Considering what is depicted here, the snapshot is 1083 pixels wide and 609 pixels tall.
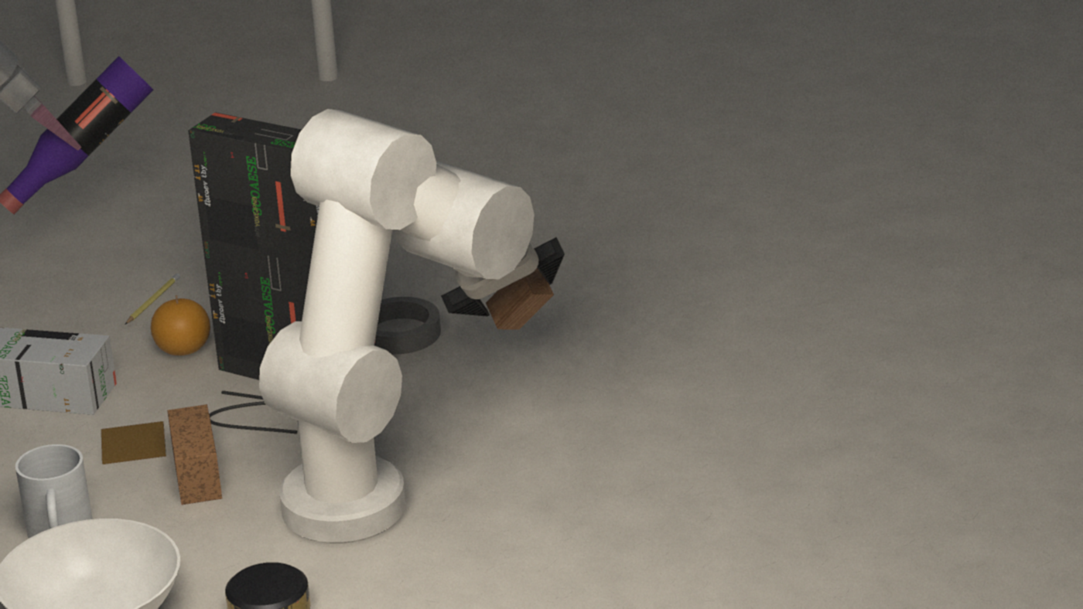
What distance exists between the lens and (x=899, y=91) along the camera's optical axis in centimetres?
372.2

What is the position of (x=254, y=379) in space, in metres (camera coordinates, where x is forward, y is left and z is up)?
(3.097, 0.340, -0.089)

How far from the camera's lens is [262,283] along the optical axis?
3.018 m

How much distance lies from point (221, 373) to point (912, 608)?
0.926 m

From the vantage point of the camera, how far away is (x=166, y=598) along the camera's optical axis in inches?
106.64

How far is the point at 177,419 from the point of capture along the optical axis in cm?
290.9

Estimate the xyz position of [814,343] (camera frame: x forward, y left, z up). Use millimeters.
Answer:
(3105, -326, -47)

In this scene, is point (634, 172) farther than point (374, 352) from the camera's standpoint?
Yes

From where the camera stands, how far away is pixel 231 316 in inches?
120.79

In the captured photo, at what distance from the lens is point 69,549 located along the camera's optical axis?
2.735m

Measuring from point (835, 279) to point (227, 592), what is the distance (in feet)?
3.145

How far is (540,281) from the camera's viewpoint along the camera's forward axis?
9.744ft

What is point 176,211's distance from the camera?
3502mm

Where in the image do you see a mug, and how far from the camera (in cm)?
(52,488), 276.8 cm

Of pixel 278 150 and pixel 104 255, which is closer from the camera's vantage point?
pixel 278 150

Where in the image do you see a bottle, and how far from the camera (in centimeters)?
(83, 128), 319.9 centimeters

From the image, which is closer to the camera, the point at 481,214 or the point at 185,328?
the point at 481,214

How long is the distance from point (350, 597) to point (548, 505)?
25.9 centimetres

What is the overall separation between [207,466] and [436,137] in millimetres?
940
